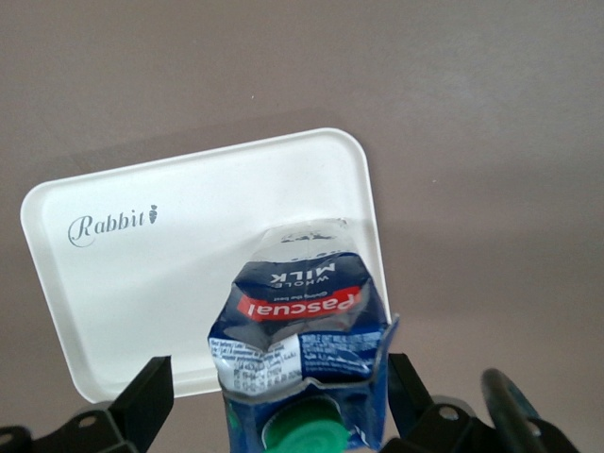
offset to the green cap, gripper frame	right by 12 mm, down by 6 mm, back by 37 mm
